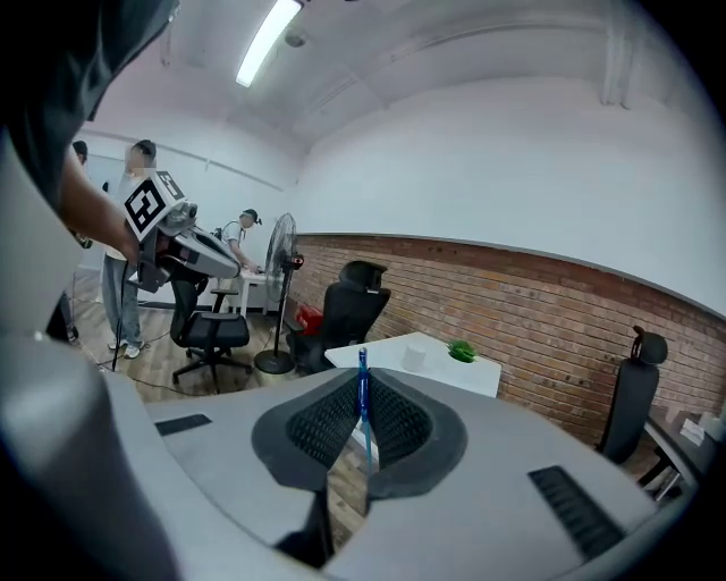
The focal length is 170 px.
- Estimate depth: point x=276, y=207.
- It's 251.9cm away.
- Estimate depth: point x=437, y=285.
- It's 117.3cm away.
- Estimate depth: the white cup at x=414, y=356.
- It's 63.8cm away.
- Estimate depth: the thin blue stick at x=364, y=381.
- It's 10.2cm away.
